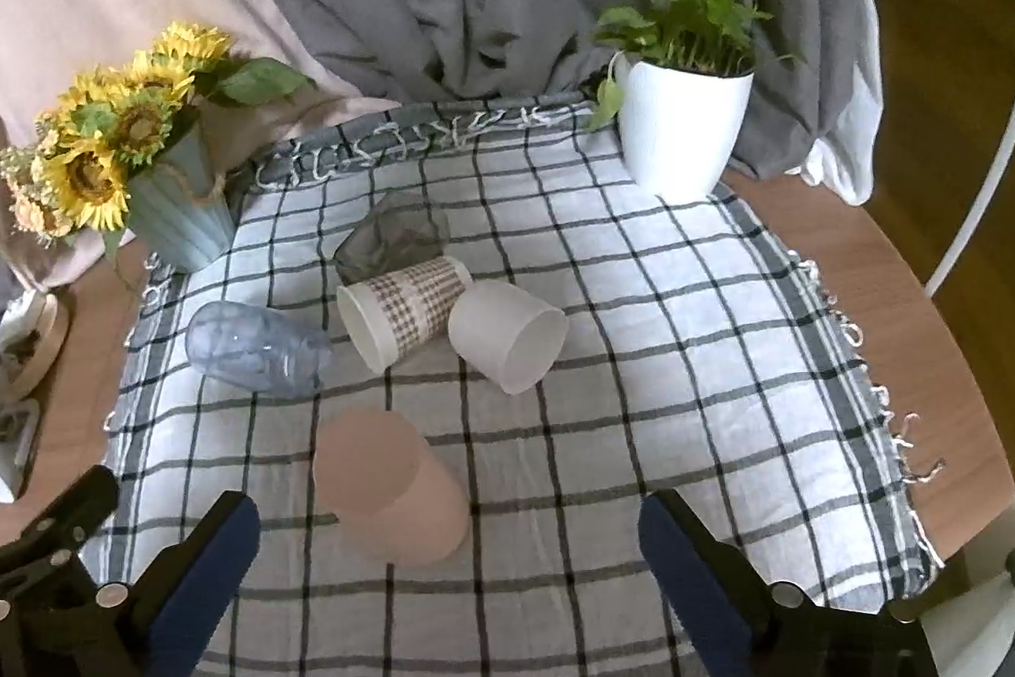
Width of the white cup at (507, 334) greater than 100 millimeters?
no

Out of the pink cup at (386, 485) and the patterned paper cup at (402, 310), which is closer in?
the pink cup

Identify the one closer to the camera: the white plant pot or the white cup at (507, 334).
the white cup

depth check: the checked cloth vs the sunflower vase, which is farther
the sunflower vase

